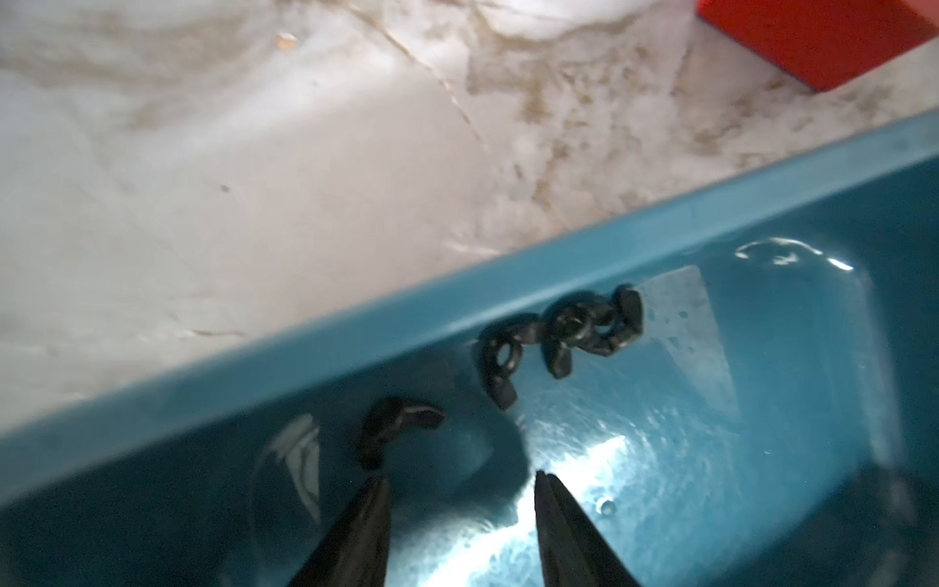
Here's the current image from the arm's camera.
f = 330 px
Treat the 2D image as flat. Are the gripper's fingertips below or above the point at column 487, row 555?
In the 2D image, the gripper's fingertips are above the point at column 487, row 555.
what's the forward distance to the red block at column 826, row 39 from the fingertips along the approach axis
5.5 cm along the approach axis.
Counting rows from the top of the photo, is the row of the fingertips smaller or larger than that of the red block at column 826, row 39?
The row number is larger for the fingertips.
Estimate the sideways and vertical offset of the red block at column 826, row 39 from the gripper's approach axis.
It's 10.4 cm to the right and 10.9 cm up.
